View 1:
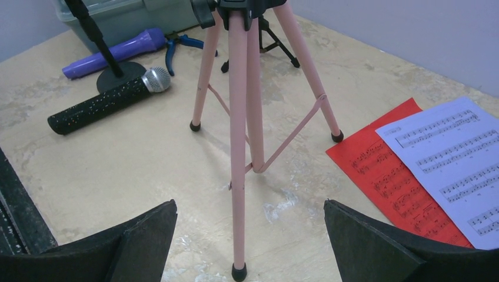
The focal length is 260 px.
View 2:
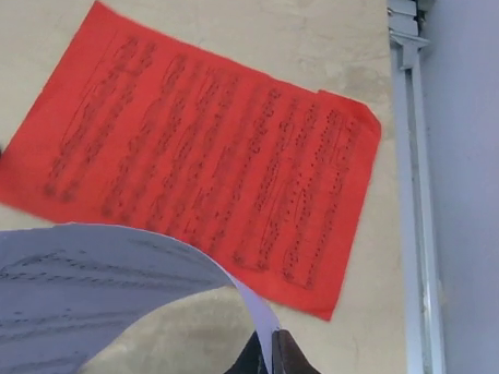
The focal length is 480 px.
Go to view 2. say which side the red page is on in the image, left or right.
left
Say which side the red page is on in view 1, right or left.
right
